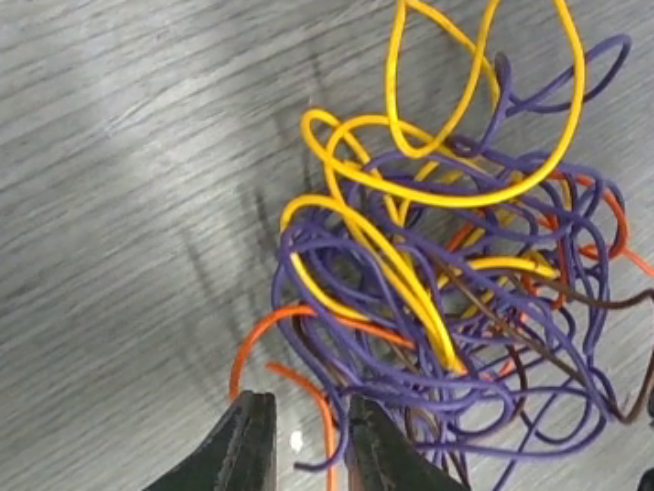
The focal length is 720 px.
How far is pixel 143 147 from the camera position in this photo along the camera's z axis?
14.2 cm

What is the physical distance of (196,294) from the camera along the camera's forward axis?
15.6cm

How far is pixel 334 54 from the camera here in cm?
16.2

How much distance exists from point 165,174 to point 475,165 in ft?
0.252

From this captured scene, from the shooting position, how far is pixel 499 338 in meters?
0.188

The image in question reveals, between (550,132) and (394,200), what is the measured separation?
6.5 centimetres

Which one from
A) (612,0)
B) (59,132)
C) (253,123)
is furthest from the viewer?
(612,0)

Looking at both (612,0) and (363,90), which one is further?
(612,0)

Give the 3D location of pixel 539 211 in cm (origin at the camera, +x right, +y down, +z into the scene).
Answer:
(5.2, -0.8, 17.9)

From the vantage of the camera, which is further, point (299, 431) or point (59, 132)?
point (299, 431)

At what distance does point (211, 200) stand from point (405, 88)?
2.18 inches

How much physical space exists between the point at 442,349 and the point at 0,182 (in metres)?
0.095

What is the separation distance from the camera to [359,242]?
156 mm

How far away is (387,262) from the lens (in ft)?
0.518

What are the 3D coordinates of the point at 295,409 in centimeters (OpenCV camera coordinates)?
(-0.8, 4.1, 17.8)

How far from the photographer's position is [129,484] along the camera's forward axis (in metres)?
0.156

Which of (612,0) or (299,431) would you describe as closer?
(299,431)

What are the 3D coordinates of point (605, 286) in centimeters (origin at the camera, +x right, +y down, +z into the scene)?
(7.2, 1.1, 18.7)

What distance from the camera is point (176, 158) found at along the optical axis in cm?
14.6

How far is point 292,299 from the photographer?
168 mm

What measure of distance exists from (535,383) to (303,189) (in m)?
0.112

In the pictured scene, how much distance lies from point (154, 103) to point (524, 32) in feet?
0.336

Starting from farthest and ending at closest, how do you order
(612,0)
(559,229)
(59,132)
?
(612,0)
(559,229)
(59,132)
